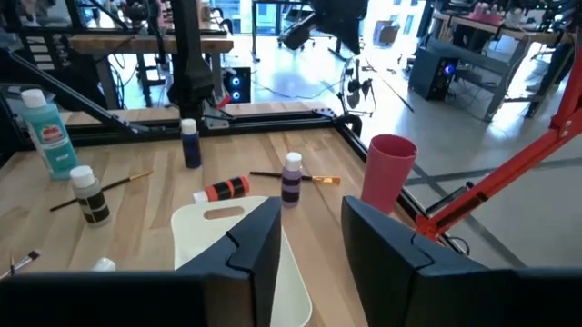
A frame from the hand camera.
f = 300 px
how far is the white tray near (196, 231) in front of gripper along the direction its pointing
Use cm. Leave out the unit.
26.3
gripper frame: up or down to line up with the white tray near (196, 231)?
down
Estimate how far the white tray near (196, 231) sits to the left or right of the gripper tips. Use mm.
143 left
